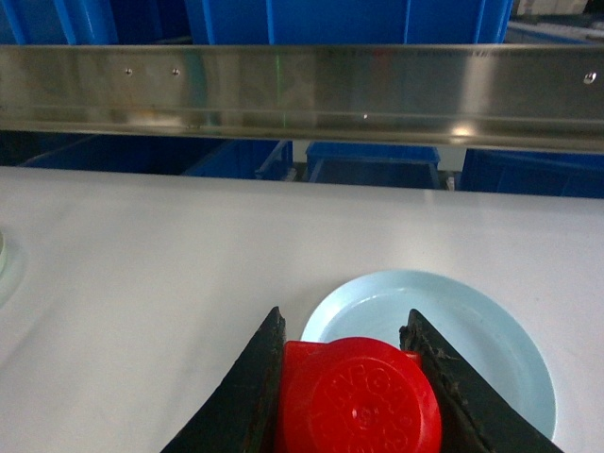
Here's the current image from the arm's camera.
Please give distance of the point at (358,402) from the shallow pale blue round plate at (492,329). Answer in centimetres.
=> 28.6 cm.
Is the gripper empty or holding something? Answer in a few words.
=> Holding a red object
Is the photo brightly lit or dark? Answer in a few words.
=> Brightly lit
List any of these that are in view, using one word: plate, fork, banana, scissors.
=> Plate
Report the depth difference of the shallow pale blue round plate at (492,329) with respect to the point at (358,402). Answer in centimetres.
=> 24.3 cm.
